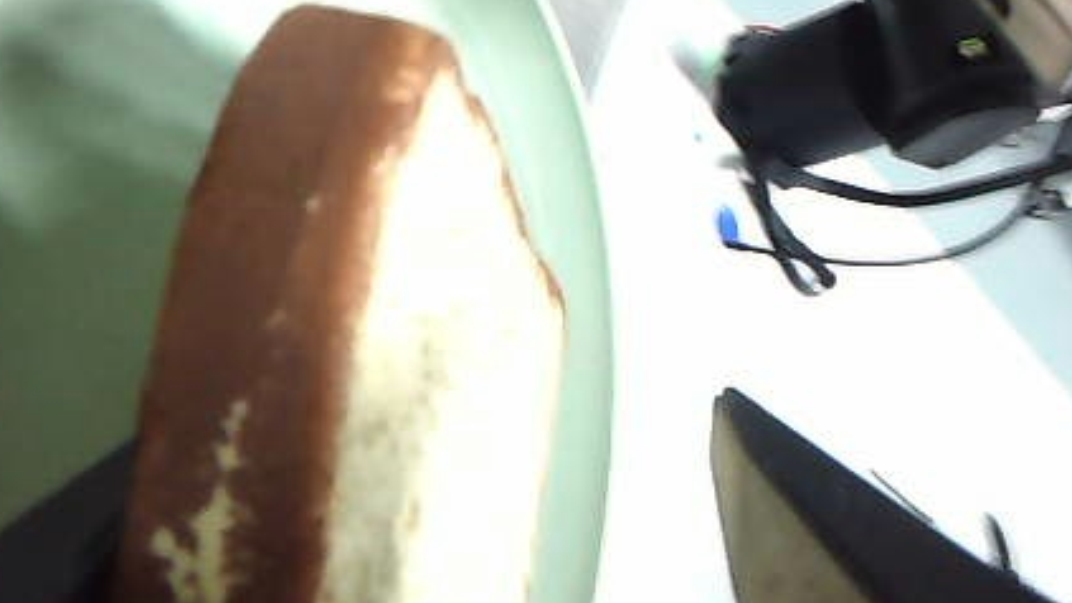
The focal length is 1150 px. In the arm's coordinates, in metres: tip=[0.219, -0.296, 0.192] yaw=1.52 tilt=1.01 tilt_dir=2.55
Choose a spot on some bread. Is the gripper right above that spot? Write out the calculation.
Bread: at (345, 399)
Where the gripper would land: (477, 424)
Error right in the picture ≈ -0.033 m
Error up in the picture ≈ -0.007 m (measured parallel to the ground, though from here the point appears above the landing spot)
Picture right, in the arm's axes = (cos(yaw), sin(yaw)) = (cos(1.52), sin(1.52)) = (0.051, 0.999)
Picture up, in the arm's axes = (-sin(yaw), cos(yaw)) = (-0.999, 0.051)
Move = error right * picture right + error up * picture up = -0.033 * (0.051, 0.999) + (-0.007) * (-0.999, 0.051) = (0.005, -0.033) m
Goal = tip + move = (0.219, -0.296) + (0.005, -0.033) = (0.224, -0.329) m
Length of the move = sqrt(0.005^2 + (-0.033)^2) = 0.033 m
Lined up (within 0.02 m)? 0.033 >= 0.02, so no
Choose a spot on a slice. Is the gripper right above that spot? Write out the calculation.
Slice: at (424, 452)
Where the gripper would land: (477, 424)
Error right in the picture ≈ -0.020 m
Error up in the picture ≈ -0.008 m
Picture right, in the arm's axes = (cos(yaw), sin(yaw)) = (cos(1.52), sin(1.52)) = (0.051, 0.999)
Picture up, in the arm's axes = (-sin(yaw), cos(yaw)) = (-0.999, 0.051)
Move = error right * picture right + error up * picture up = -0.020 * (0.051, 0.999) + (-0.008) * (-0.999, 0.051) = (0.007, -0.020) m
Goal = tip + move = (0.219, -0.296) + (0.007, -0.020) = (0.226, -0.316) m
Length of the move = sqrt(0.007^2 + (-0.020)^2) = 0.021 m
Lined up (within 0.02 m)? 0.021 >= 0.02, so no
